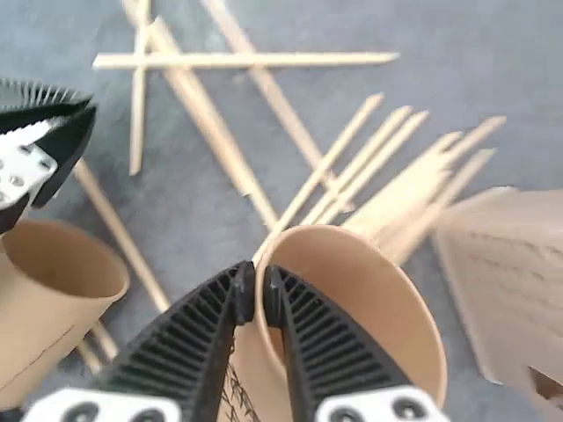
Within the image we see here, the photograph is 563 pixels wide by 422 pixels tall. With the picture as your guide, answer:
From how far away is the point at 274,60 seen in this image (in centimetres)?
26.8

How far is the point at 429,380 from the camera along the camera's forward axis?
15.0 centimetres

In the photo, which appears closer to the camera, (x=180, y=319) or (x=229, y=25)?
(x=180, y=319)

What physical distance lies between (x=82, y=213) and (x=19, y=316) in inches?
3.35

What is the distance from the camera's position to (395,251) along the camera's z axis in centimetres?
28.7

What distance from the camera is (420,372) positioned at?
15.6cm

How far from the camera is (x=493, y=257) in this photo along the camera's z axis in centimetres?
23.1

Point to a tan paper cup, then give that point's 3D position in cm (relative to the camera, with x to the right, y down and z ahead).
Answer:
(369, 298), at (3.8, 4.2, 19.0)

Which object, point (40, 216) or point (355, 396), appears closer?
point (355, 396)

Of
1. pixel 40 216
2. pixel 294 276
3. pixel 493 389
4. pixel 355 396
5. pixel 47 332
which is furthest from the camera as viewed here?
pixel 493 389

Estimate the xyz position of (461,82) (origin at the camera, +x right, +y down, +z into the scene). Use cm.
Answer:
(12.4, -9.4, 28.9)

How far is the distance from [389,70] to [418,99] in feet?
0.097

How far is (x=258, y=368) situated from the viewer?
0.420 ft

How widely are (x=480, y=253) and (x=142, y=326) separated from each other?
0.225 meters

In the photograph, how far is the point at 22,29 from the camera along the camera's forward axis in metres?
0.249

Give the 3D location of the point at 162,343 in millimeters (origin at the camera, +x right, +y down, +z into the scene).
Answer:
(-30, 31, 93)

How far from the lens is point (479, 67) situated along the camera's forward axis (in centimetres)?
28.9

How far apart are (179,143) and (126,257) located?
0.084 m
